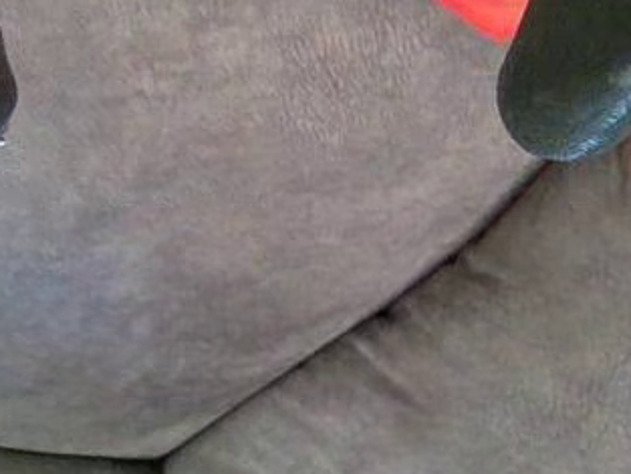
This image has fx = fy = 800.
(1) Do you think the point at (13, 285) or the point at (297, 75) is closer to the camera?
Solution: the point at (297, 75)
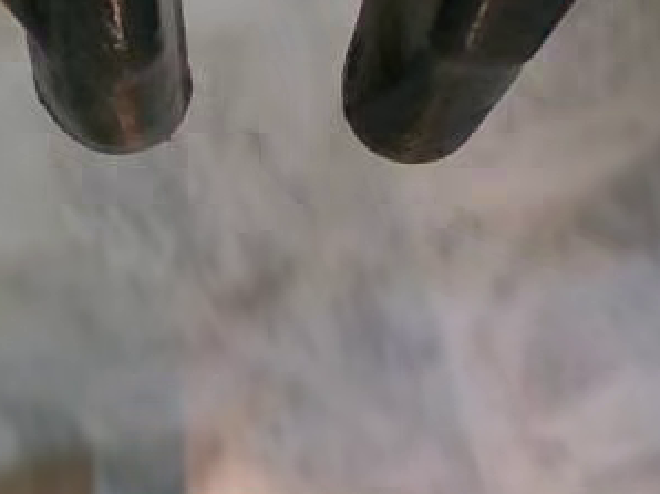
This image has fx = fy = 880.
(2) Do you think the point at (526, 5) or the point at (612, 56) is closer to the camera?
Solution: the point at (526, 5)
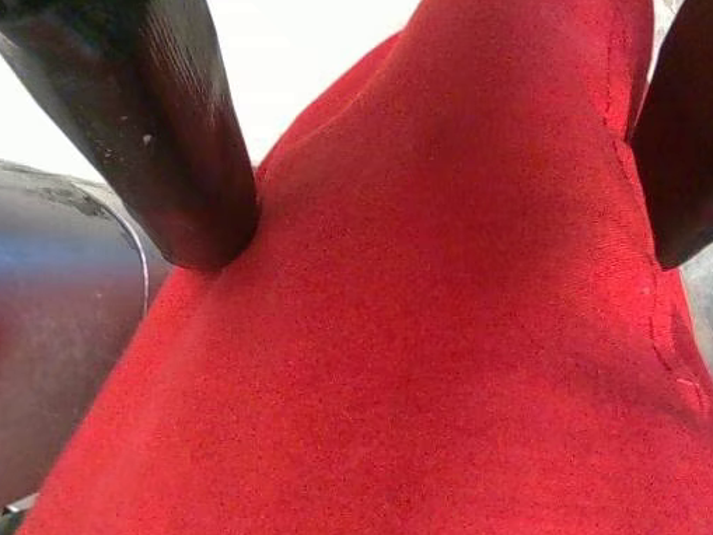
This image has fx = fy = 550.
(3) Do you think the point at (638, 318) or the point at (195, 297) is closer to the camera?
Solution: the point at (638, 318)
